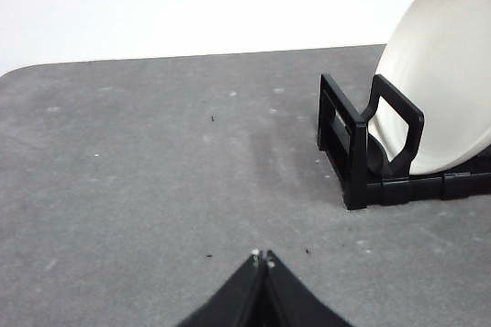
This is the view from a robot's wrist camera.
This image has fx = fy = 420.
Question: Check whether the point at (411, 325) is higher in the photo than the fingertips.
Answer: No.

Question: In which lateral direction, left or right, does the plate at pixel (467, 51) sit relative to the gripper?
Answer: Right.

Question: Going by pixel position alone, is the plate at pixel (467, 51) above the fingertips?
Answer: Yes.

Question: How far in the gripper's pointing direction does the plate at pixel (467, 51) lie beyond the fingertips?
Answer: 26.0 centimeters.

